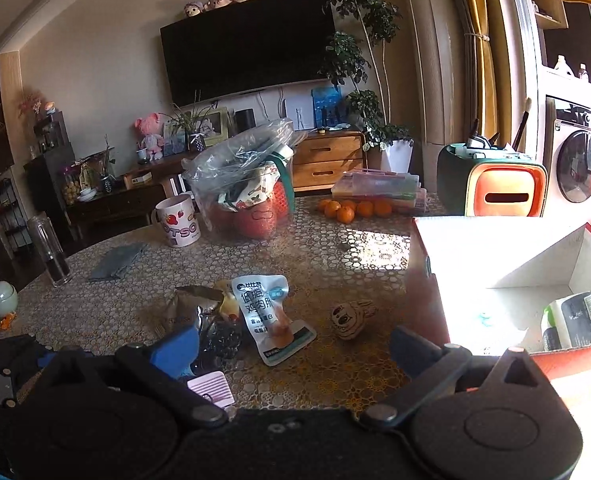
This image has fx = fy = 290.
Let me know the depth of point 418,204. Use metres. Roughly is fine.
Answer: 0.6
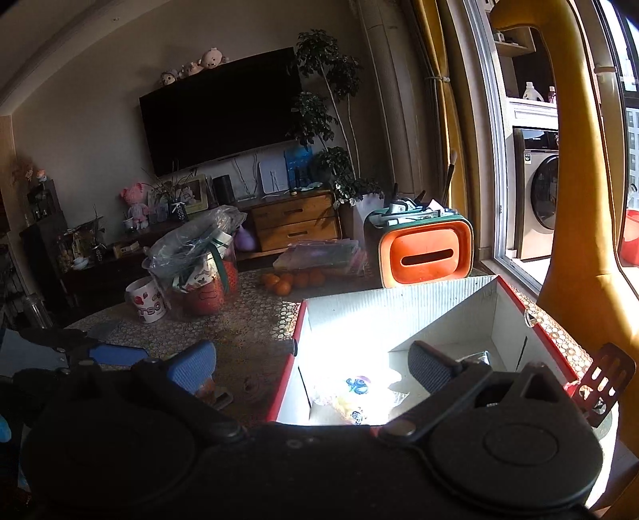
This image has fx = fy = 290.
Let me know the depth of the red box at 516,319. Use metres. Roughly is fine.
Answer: 0.3
